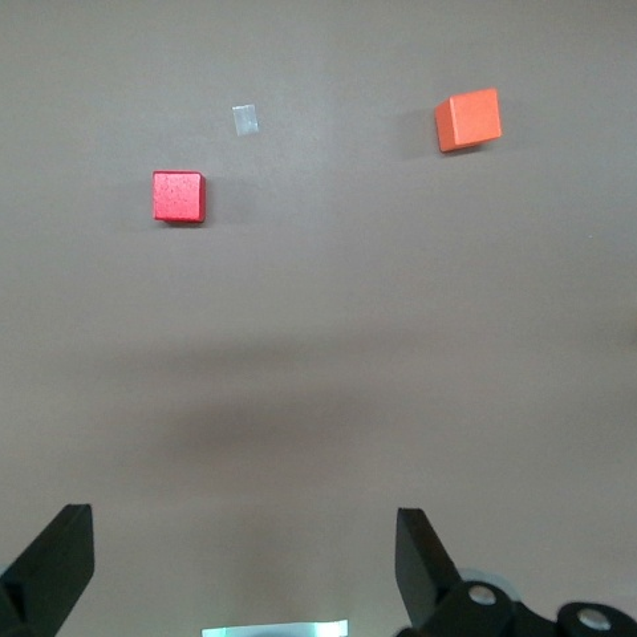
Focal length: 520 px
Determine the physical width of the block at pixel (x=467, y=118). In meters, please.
0.063 m
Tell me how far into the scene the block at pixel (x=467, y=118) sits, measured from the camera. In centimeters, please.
53.3 cm
